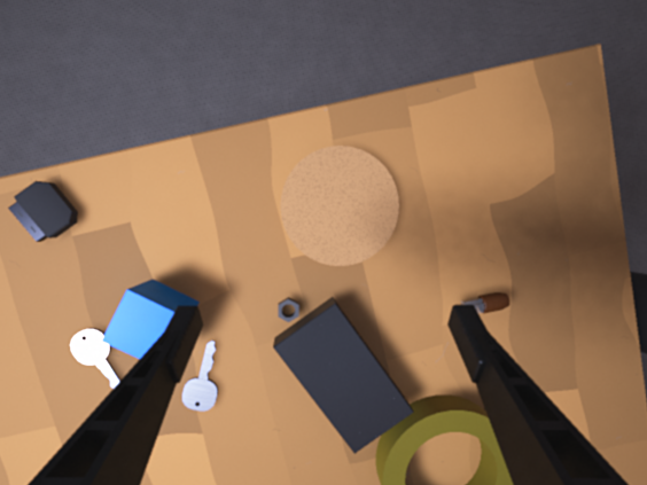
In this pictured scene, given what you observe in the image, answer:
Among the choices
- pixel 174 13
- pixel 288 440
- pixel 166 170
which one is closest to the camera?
pixel 166 170

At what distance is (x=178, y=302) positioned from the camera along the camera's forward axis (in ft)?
0.790

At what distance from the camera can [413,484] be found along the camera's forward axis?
28.7cm

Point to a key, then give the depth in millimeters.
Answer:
(202, 384), 263 millimeters

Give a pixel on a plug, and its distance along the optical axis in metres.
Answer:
(489,302), 0.267 metres

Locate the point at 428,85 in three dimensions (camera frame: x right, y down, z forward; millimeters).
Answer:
(81, -121, 265)

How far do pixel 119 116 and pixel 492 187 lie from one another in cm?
120.3

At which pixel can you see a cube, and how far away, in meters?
(143, 317), 0.221 meters

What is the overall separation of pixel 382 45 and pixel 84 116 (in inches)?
39.36

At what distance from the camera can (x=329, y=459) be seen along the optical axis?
0.917 feet

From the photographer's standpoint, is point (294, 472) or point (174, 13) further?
point (174, 13)

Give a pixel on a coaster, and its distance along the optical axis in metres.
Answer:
[340, 205], 0.262 metres

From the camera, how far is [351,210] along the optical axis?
0.263 meters

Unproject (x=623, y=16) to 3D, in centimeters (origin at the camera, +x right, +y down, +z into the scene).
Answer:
(104.3, -78.4, 121.1)

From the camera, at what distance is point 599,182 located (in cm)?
28.2

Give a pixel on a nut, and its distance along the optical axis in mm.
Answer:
(282, 314), 260 mm

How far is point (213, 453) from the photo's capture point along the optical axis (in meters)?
0.271

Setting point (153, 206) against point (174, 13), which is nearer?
point (153, 206)

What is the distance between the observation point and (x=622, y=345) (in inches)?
11.55

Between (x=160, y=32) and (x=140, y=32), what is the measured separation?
60 mm

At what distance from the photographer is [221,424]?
27.0 cm

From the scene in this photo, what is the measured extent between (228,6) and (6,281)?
116.3 centimetres

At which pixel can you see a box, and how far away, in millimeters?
(342,375), 252 millimeters
